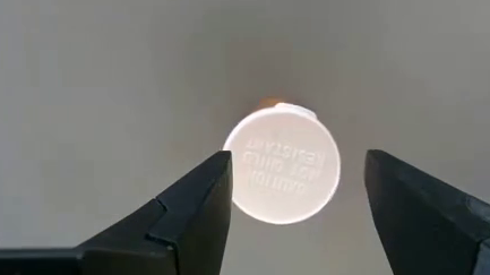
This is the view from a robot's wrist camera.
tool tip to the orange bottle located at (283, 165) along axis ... 3 centimeters
